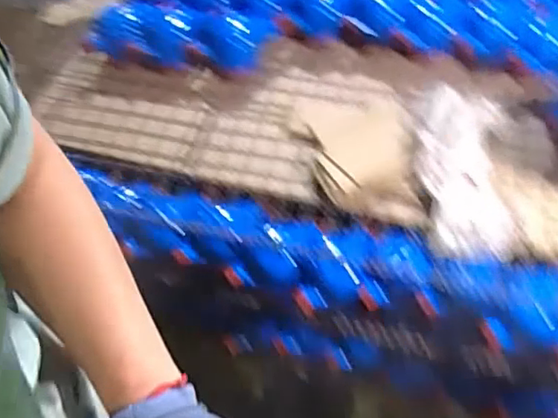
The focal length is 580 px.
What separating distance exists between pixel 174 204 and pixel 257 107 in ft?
0.735

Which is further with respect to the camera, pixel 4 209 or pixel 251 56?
pixel 251 56

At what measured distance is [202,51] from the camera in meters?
0.951

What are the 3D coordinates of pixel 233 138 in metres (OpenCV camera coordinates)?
(-0.071, -0.109, 0.889)

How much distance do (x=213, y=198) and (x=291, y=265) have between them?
0.153m

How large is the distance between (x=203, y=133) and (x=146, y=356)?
546mm

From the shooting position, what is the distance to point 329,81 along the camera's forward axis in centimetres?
98.2

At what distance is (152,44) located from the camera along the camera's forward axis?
3.159 ft

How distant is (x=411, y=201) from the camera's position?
2.626 feet

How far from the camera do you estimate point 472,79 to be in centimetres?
98.4

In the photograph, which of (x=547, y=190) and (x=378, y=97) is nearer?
(x=547, y=190)

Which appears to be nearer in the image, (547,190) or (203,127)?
(547,190)

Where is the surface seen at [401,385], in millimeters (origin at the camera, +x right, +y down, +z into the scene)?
(184, 266, 878)

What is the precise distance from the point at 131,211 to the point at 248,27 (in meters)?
0.372

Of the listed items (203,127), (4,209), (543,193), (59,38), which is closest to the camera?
(4,209)

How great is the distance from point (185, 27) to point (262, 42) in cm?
13.8

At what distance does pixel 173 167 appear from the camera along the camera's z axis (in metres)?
0.859

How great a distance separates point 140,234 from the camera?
819 mm

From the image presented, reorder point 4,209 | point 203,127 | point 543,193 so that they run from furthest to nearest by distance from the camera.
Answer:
point 203,127
point 543,193
point 4,209

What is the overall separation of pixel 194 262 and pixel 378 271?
0.258 metres

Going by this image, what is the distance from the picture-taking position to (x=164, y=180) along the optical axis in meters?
0.856

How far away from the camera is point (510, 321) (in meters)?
0.737

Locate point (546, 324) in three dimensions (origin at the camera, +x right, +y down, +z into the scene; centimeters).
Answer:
(32.9, 14.3, 72.7)
